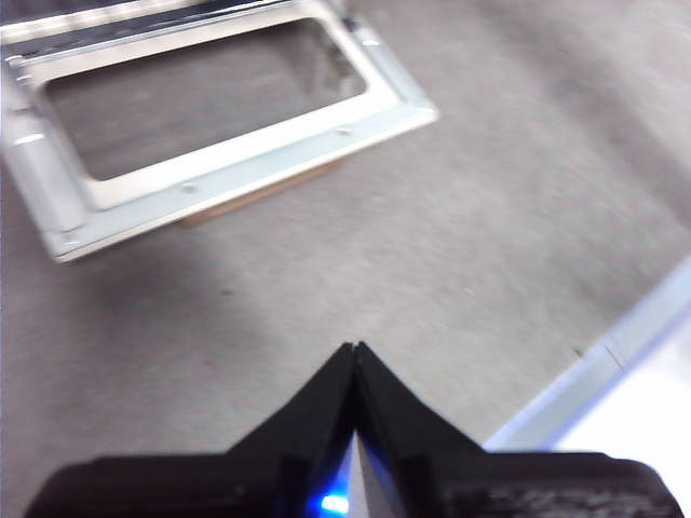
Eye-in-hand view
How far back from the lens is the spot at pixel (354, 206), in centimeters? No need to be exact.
About 40cm.
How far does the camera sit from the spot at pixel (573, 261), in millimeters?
That's 432mm.
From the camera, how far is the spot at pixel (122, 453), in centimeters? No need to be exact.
Close to 29cm.
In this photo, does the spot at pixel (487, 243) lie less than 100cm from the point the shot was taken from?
yes
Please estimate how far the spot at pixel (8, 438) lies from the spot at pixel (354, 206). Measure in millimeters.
Straight line: 272mm.
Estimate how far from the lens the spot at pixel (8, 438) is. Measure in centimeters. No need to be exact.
Close to 28cm.
